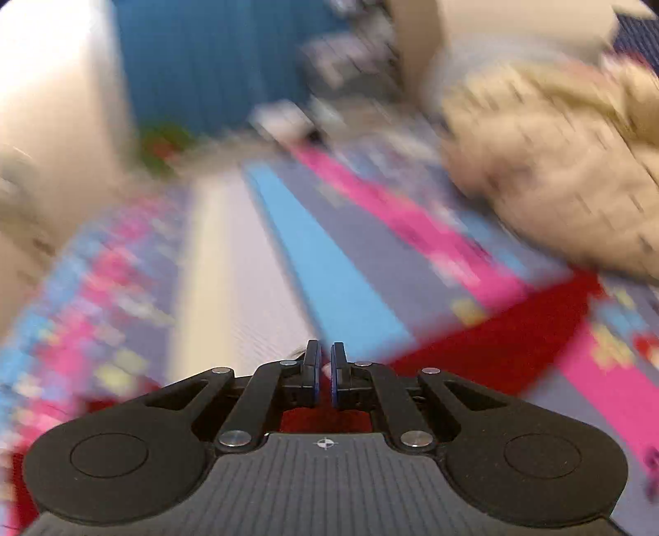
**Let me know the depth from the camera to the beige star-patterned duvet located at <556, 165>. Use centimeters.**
39.0 cm

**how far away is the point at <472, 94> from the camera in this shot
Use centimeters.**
47.6 cm

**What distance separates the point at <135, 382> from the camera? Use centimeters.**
35.7 cm

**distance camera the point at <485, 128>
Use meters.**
0.470 m

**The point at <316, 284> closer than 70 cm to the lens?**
yes

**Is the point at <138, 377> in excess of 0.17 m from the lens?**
yes

